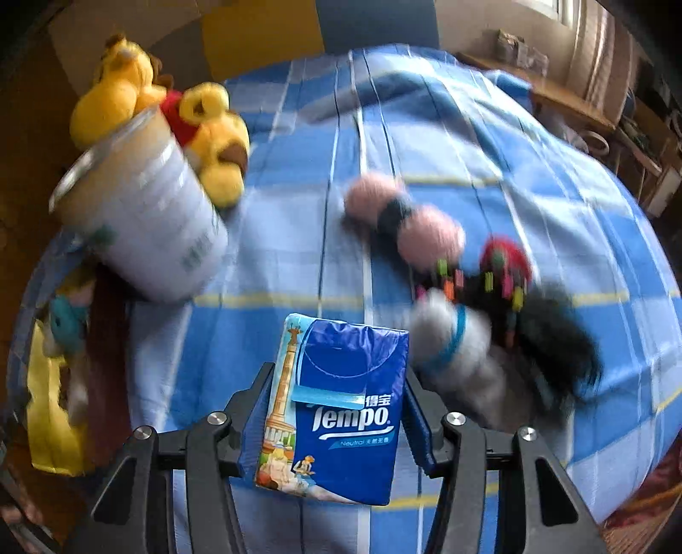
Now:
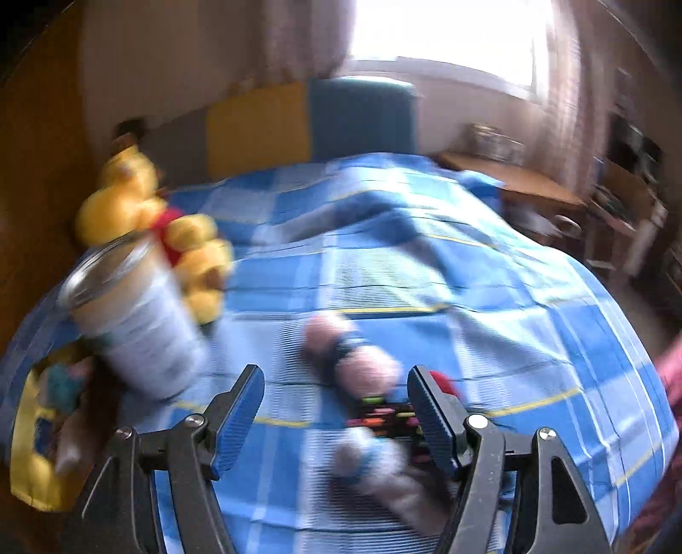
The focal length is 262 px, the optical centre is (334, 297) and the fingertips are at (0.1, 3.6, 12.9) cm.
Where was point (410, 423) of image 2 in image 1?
[491, 290]
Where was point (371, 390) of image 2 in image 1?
[440, 254]
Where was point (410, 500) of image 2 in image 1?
[494, 393]
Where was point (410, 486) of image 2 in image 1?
[495, 374]
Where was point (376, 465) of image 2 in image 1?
[463, 344]
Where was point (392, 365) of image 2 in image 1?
[458, 229]
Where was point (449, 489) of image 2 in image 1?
[536, 378]
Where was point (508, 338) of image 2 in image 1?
[562, 222]
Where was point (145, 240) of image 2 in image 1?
[146, 110]
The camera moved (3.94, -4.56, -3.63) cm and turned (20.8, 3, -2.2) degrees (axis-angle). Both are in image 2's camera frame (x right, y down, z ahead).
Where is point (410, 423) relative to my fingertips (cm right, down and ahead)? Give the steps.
Match in image 1: (491, 290)
Lens distortion: too large to triangulate
Estimated depth: about 17.9 cm
Right of the camera: about 5.8 cm
Down from the camera: about 9.7 cm
From the fingertips = (right, down, depth) - fingertips = (5.8, 9.7, 17.9) - (0.1, 3.6, 12.9) = (5.7, 6.1, 5.0) cm
Between the fingers? no
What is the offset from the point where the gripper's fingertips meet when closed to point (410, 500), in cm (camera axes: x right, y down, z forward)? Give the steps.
Match in image 1: (494, 393)
Lens distortion: too large to triangulate
Estimated depth: about 15.6 cm
Right of the camera: about 6.0 cm
Down from the camera: about 16.1 cm
From the fingertips = (right, down, depth) - fingertips = (6.0, 16.1, 15.6) - (0.1, 3.6, 12.9) = (5.9, 12.5, 2.7) cm
Between the fingers? no
